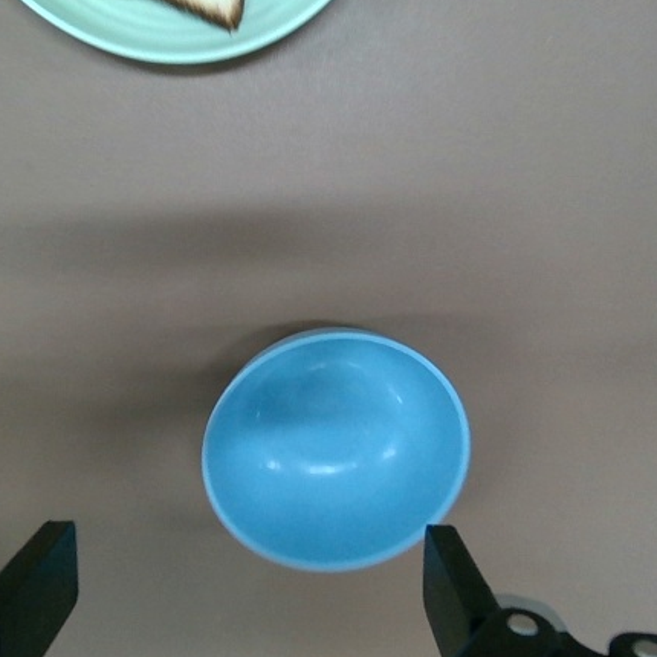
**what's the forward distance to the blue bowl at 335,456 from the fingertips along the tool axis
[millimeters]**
175mm

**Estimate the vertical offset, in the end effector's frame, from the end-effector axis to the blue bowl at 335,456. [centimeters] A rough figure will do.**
down: 4cm

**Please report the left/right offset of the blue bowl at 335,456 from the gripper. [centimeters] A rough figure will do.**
right: 4cm

